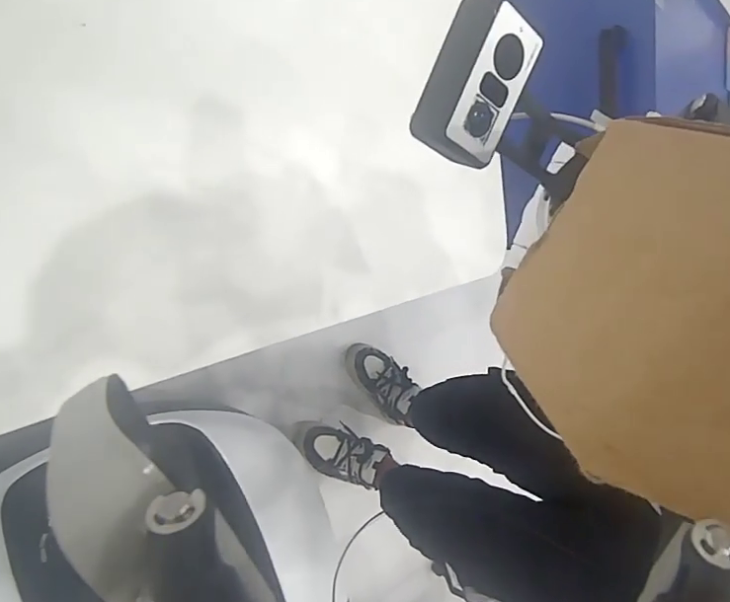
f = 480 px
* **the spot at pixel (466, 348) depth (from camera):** 166 cm
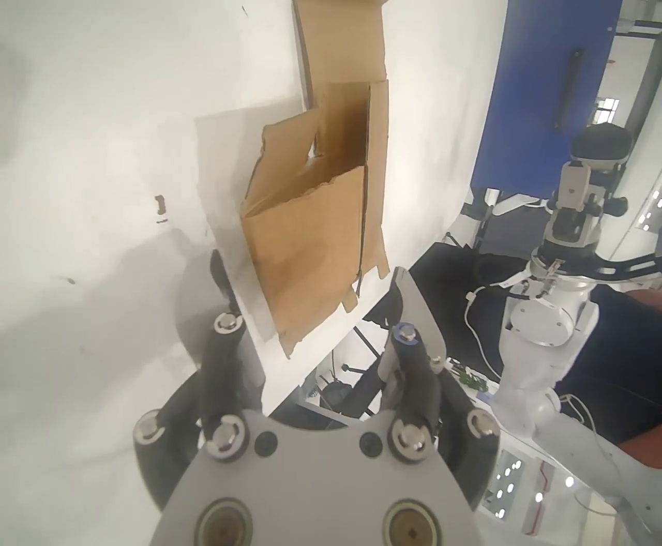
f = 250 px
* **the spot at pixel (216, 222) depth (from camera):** 13 cm
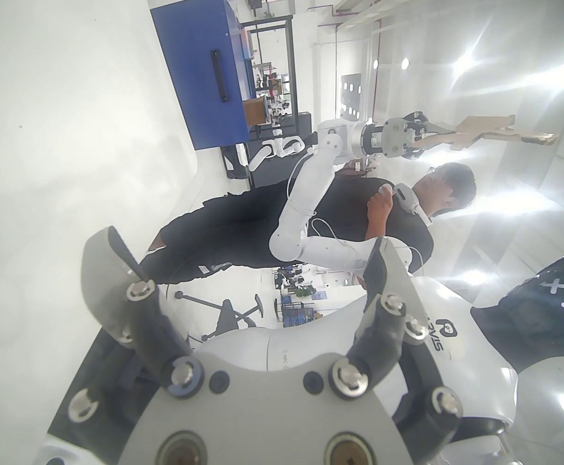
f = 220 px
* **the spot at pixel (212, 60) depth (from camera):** 61 cm
